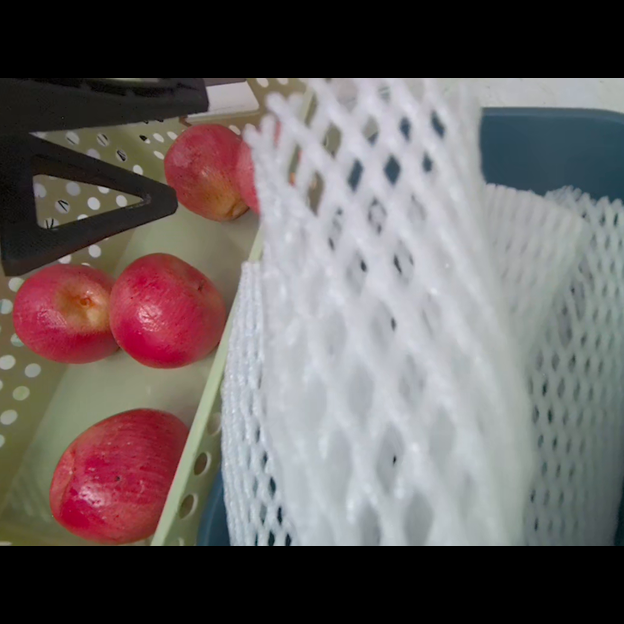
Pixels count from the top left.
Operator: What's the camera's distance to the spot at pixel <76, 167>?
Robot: About 23.1cm
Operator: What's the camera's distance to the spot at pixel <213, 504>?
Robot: About 17.2cm
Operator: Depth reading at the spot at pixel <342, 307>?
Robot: About 6.4cm
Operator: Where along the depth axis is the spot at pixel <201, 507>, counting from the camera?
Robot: About 17.4cm
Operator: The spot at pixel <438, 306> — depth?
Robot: About 5.9cm
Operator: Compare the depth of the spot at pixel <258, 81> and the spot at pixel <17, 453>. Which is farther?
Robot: The spot at pixel <17, 453>
